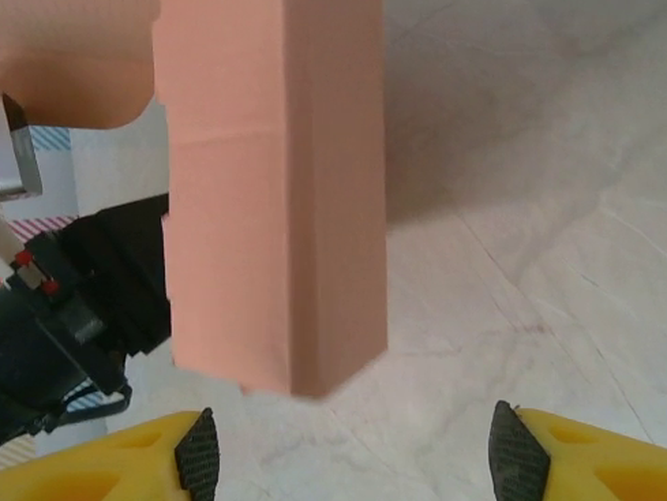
Prompt: Distance from camera to the spot at pixel <465, 468>: does it exceed 50 cm?
A) Yes
B) No
Response: B) No

Prompt: Camera-to-spot at pixel <75, 71> range?
A) 23.2 cm
B) 11.5 cm
C) 46.9 cm
D) 94.6 cm
Response: A) 23.2 cm

Prompt: The spot at pixel <193, 118>: more than 7 cm from the lens or not?
A) No
B) Yes
Response: B) Yes

Prompt: Tell me how far into the scene the spot at pixel <508, 309> sits, measured from the camera.
A) 27.8 cm
B) 17.6 cm
Response: B) 17.6 cm

Prompt: depth from camera for the spot at pixel <203, 303>
A) 1.3 cm
B) 2.7 cm
C) 11.9 cm
D) 5.7 cm
Response: C) 11.9 cm

Prompt: What's the distance to the spot at pixel <22, 419> from the camera position?
A) 23.0 cm
B) 12.0 cm
Response: A) 23.0 cm

Prompt: How far away does the spot at pixel <4, 32> sit from the point where this was shot?
A) 12.1 cm
B) 19.3 cm
Response: B) 19.3 cm

